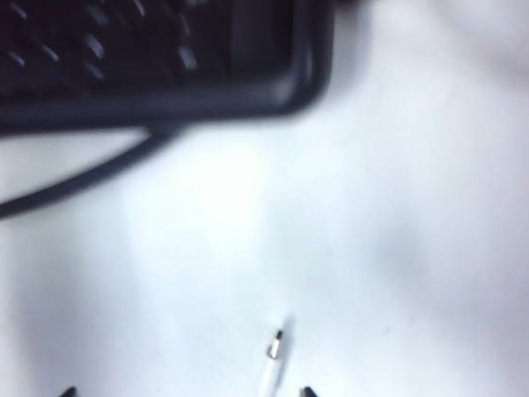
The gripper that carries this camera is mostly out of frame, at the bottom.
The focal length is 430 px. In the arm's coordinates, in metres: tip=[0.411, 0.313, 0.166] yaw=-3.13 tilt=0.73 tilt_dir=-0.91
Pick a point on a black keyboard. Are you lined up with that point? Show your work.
Black keyboard: pixel (13, 62)
Spot straight below the gripper: (298, 330)
Gap right in the image: about -0.104 m
Gap up in the image: about 0.098 m
Image right, in the arm's axes = (cos(yaw), sin(yaw)) = (cos(-3.13), sin(-3.13)) = (-1.000, -0.012)
Image up, in the arm's axes = (-sin(yaw), cos(yaw)) = (0.012, -1.000)
Move = gap right * image right + gap up * image up = -0.104 * (-1.000, -0.012) + 0.098 * (0.012, -1.000) = (0.105, -0.097) m
New position = tip + move = (0.411, 0.313) + (0.105, -0.097) = (0.516, 0.216) m
Distance to move = sqrt(0.105^2 + (-0.097)^2) = 0.143 m
Lined up (within 0.02 m)? 0.143 >= 0.02, so no
